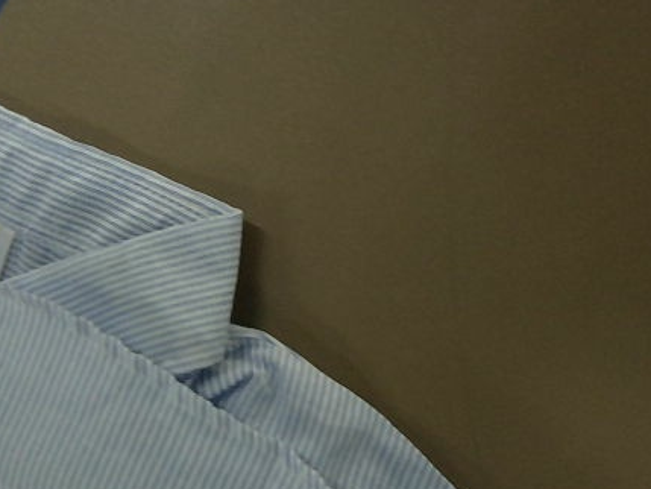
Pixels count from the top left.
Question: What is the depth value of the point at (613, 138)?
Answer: ~20.3 cm.

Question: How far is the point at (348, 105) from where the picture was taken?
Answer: ~21.6 cm.

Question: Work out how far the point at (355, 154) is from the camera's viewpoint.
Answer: ~21.6 cm.

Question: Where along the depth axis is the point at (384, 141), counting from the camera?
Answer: ~21.4 cm.

